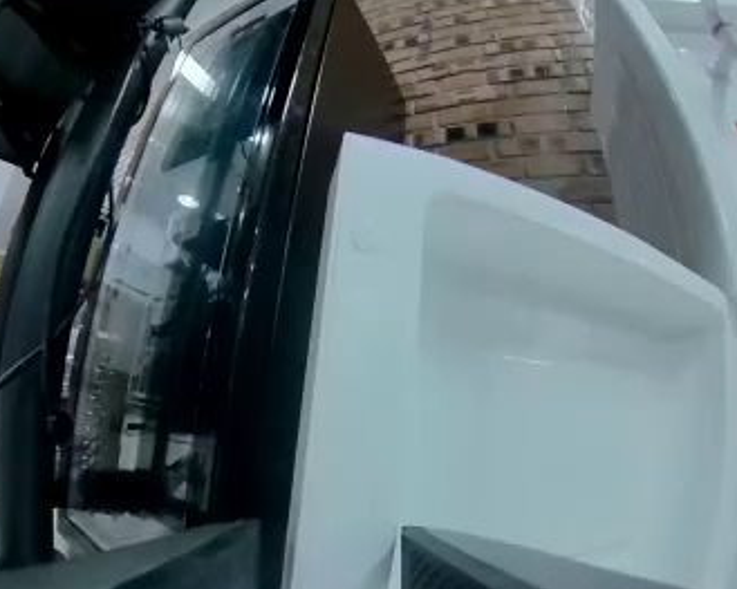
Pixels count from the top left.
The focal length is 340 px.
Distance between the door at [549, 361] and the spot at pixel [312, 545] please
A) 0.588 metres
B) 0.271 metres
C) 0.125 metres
C
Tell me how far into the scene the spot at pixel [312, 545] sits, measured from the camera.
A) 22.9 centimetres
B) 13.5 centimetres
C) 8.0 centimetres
C
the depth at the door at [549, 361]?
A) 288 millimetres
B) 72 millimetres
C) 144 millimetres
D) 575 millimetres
C
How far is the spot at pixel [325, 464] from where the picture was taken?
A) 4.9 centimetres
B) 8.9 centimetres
B
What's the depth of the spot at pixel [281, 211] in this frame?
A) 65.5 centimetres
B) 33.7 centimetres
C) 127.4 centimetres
B
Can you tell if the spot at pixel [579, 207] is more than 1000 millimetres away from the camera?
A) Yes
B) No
B
